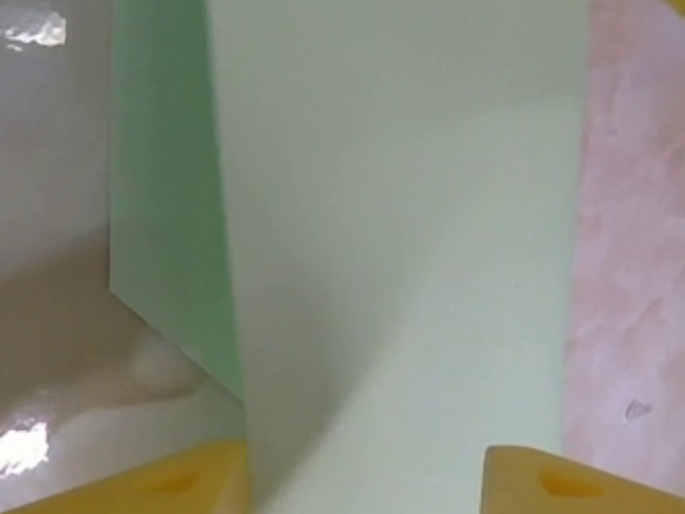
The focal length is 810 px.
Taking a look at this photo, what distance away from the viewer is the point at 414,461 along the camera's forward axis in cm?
15.7

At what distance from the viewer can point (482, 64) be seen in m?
0.137

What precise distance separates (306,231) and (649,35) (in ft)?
0.317

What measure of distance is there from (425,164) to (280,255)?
0.031 metres

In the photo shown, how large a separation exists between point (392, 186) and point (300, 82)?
0.086ft

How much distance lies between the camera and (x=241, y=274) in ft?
0.387

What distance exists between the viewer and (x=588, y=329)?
18.6 centimetres

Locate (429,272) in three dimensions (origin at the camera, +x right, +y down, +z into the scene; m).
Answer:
(0.016, 0.003, 0.144)

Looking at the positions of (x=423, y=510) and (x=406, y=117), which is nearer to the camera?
(x=406, y=117)

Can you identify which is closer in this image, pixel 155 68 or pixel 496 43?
pixel 155 68

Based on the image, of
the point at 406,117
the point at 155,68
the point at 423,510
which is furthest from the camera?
the point at 423,510

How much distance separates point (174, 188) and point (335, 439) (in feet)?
0.185

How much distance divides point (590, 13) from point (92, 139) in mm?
103

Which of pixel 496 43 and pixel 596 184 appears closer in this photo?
pixel 496 43

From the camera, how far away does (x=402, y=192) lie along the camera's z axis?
134 millimetres

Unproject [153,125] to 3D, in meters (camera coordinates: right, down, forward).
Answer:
(-0.024, -0.017, 0.103)

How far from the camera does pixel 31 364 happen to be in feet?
0.336

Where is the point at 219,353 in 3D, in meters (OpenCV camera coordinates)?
(-0.018, 0.014, 0.120)

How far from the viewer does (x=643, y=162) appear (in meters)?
0.181

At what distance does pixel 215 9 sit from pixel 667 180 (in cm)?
13.0

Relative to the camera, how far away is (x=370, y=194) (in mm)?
129

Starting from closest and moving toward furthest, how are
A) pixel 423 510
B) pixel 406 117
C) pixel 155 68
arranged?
pixel 155 68 < pixel 406 117 < pixel 423 510

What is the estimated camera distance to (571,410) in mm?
191
